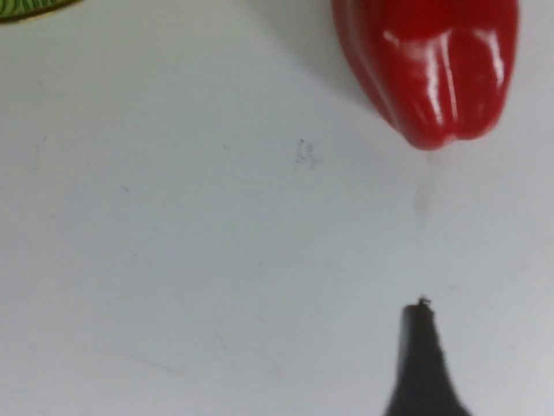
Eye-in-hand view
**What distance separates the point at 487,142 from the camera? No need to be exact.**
Around 0.27 metres.

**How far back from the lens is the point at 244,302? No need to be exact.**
Around 0.27 metres.

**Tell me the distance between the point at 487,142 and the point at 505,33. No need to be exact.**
Around 0.07 metres.

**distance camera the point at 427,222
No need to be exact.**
Around 0.27 metres.

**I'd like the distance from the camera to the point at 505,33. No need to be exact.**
Around 0.20 metres.

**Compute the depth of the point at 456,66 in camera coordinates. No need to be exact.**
Around 0.21 metres.

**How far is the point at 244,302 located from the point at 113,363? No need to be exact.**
Around 0.07 metres.

